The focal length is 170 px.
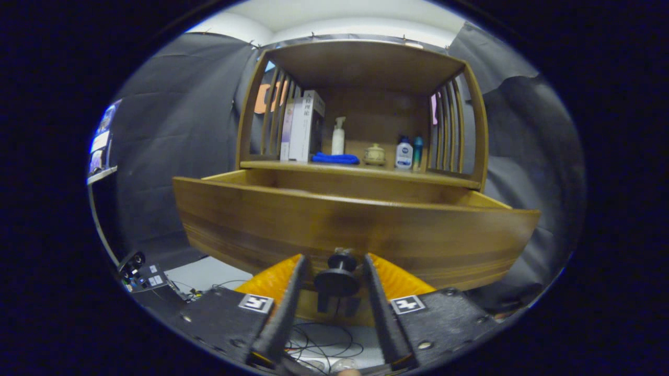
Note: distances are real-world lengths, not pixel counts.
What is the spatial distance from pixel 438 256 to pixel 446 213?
51 mm

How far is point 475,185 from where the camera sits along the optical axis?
27.2cm

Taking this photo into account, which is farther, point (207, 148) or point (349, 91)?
point (207, 148)

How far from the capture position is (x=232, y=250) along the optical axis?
166 millimetres

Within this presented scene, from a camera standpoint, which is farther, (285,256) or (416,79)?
(416,79)

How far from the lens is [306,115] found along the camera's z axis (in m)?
0.464

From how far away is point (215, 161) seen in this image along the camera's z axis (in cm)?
92.4

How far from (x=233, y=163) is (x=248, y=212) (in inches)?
44.97

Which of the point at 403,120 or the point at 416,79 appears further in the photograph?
the point at 403,120

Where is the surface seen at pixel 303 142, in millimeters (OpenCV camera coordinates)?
(-106, -182, 487)

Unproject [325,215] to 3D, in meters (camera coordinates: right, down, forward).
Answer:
(-0.010, 0.019, 0.136)

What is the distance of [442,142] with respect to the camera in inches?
18.55

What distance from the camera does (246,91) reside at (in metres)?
0.298

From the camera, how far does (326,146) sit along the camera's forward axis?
25.12 inches

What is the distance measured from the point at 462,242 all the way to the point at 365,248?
0.096 m

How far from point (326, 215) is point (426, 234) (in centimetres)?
8.7

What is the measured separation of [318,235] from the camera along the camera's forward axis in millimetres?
142

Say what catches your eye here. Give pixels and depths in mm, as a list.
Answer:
- countertop [360, 170]: 300 mm
- wooden cabinet [366, 68]: 393 mm
